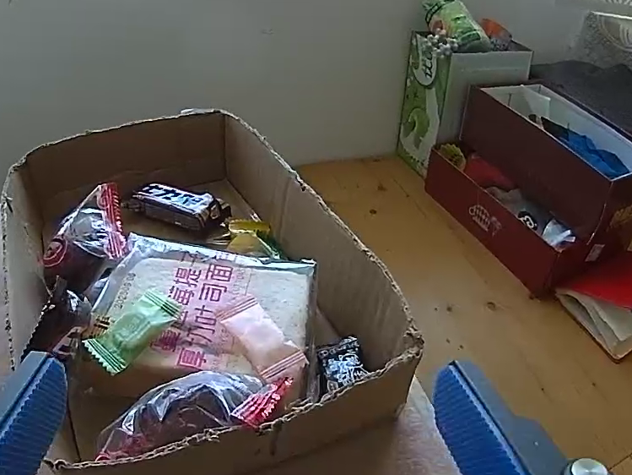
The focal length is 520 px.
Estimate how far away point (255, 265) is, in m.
0.271
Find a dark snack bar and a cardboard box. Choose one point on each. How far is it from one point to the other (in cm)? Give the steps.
Dark snack bar: pixel (193, 211), depth ≈ 34.7 cm
Cardboard box: pixel (602, 208), depth ≈ 56.4 cm
Difference in the image plane ≈ 49.9 cm
Depth difference = 56.4 - 34.7 = 21.7 cm
Total distance = sqrt(difference in the image plane^2 + depth difference^2) = sqrt(49.9^2 + 21.7^2) = 54.4 cm
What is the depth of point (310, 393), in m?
0.232
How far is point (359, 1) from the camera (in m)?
0.779
